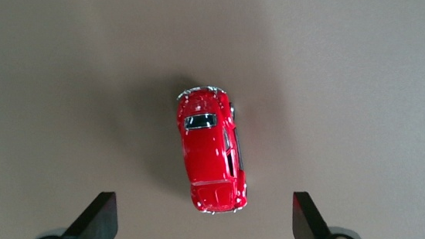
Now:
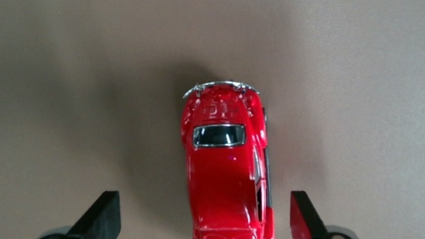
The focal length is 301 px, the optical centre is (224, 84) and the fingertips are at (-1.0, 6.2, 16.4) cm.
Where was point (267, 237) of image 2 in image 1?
[240, 190]
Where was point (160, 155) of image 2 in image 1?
[163, 137]
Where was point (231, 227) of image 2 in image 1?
[215, 181]
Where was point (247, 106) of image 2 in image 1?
[218, 102]
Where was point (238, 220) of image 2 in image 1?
[219, 176]
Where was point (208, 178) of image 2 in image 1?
[196, 150]
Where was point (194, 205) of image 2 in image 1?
[188, 169]
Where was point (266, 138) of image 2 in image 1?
[233, 121]
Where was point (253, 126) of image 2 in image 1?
[223, 114]
